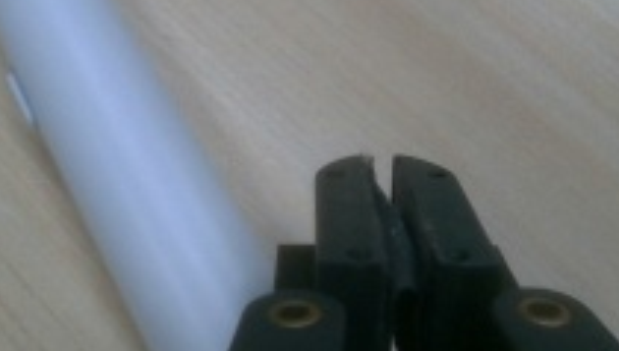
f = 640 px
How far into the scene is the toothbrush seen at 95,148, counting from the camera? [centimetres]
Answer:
Roughly 10.2 centimetres from the viewpoint.
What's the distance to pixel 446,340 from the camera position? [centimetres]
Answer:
Its depth is about 7.6 centimetres.
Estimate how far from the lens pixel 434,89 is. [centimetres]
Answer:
Roughly 14.8 centimetres.
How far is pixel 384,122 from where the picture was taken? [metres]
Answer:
The depth is 0.144 metres.
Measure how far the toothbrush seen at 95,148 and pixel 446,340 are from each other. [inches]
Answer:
approx 2.4 inches
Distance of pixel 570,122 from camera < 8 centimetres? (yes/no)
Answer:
no
